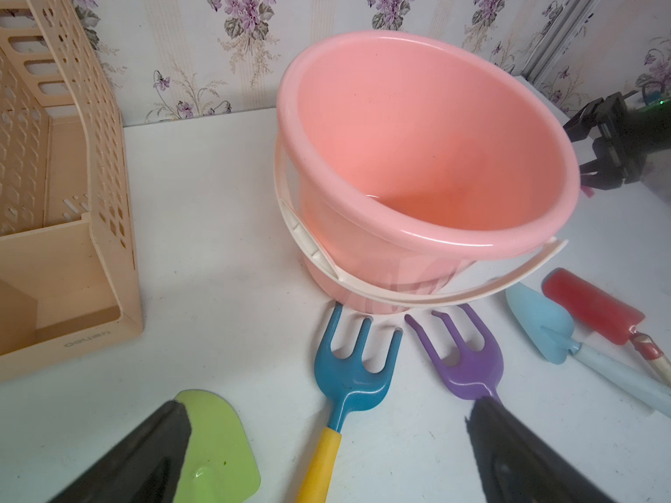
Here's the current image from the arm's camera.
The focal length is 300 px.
Question for the scene: gripper goes 40 cm ahead in its facing direction — is the bucket at column 431, row 154 still beyond it? Answer: no
Find the gripper displacement, left-right and up-down in the camera view, that aligns it with the bucket at column 431, row 154. Answer: right 10.9 cm, then up 2.5 cm
What distance is the shovel at column 544, row 318 from the camera at? Answer: roughly 34.3 cm
How far away does the blue fork at column 355, row 387 sit from the point where this was shot? Answer: roughly 26.0 cm
Would lining up on the blue fork at column 355, row 387 mean heading right? Answer: yes
